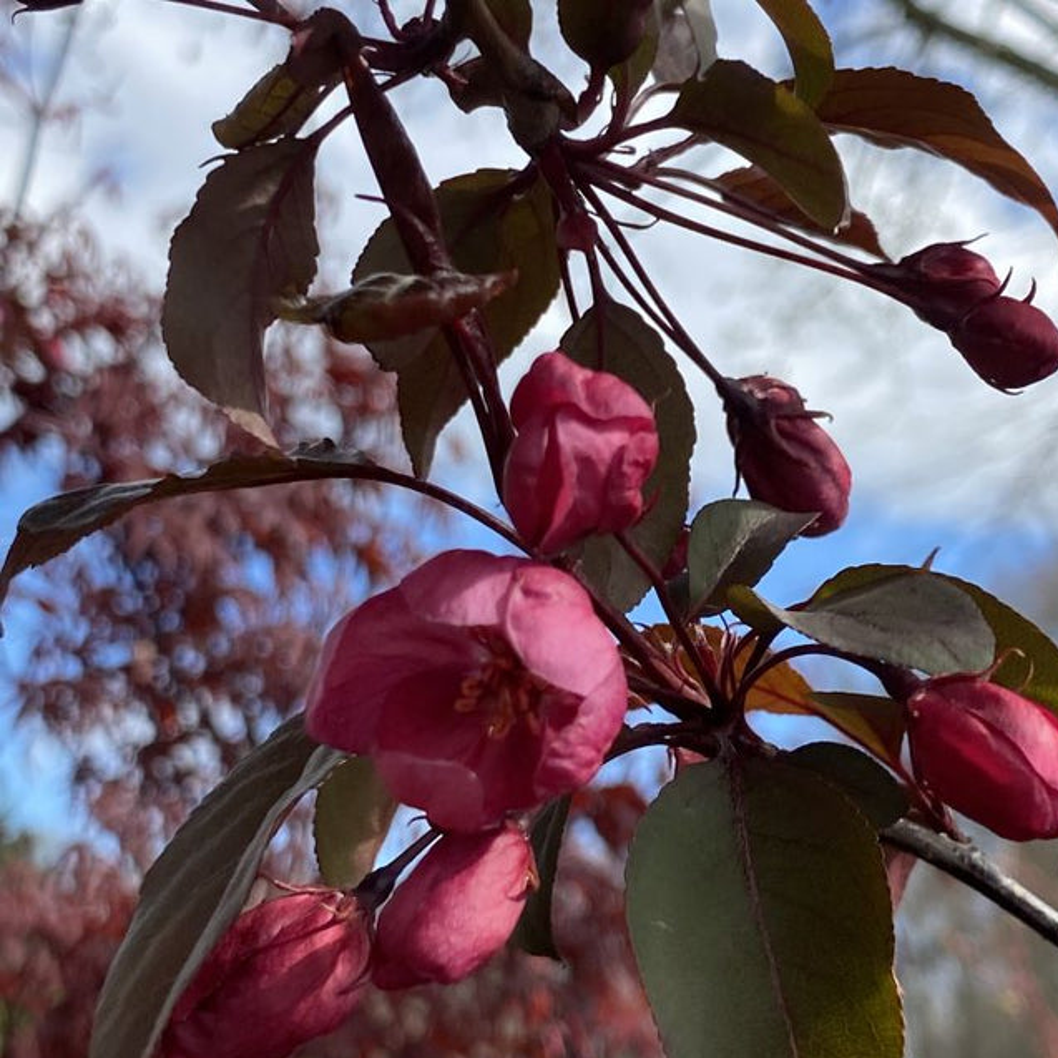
Could a parallel gripper set to 0.9 cm close around the bronze-tinted leaf @ (x=477, y=249)? Reply YES or NO. NO
When you look at this picture and think about how far things are from the camera, which would you say is nearer, the bronze-tinted leaf @ (x=477, y=249) or the green leaf @ (x=191, y=912)? the green leaf
how far away is the green leaf @ (x=191, y=912) from the thin stem @ (x=724, y=233) about 10 cm
